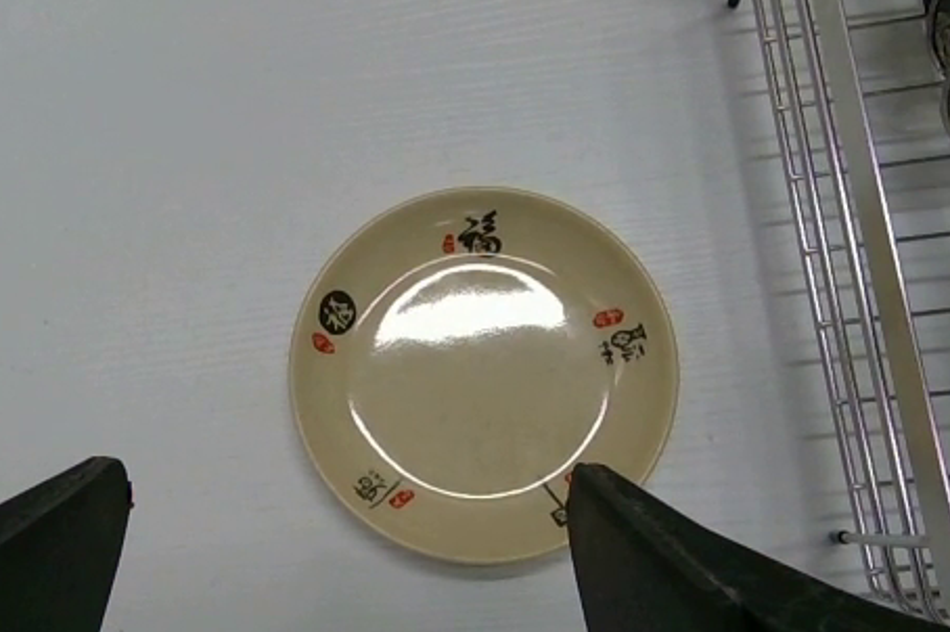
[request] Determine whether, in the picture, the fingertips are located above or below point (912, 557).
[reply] The fingertips appear above point (912, 557) in the picture.
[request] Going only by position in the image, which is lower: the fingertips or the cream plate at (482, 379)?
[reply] In the image, the fingertips appear lower than the cream plate at (482, 379).
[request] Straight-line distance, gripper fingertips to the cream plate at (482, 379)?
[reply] About 193 mm straight-line.
